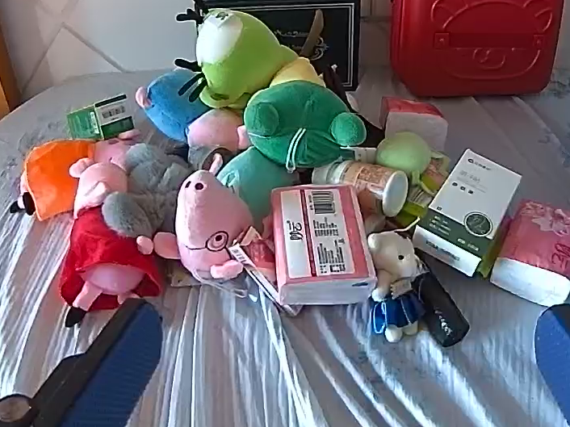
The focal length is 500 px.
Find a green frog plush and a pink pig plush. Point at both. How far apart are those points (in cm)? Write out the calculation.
Green frog plush: at (298, 122), depth ≈ 54.0 cm
Pink pig plush: at (213, 217), depth ≈ 47.2 cm
Gap across the image ≈ 12.5 cm
Depth gap = 54.0 - 47.2 = 6.8 cm
Distance = sqrt(gap across the image^2 + depth gap^2) = sqrt(12.5^2 + 6.8^2) = 14.2 cm
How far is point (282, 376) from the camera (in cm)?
44.5
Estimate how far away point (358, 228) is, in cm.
48.1
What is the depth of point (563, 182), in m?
0.65
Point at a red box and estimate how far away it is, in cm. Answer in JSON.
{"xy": [473, 27], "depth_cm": 75.5}
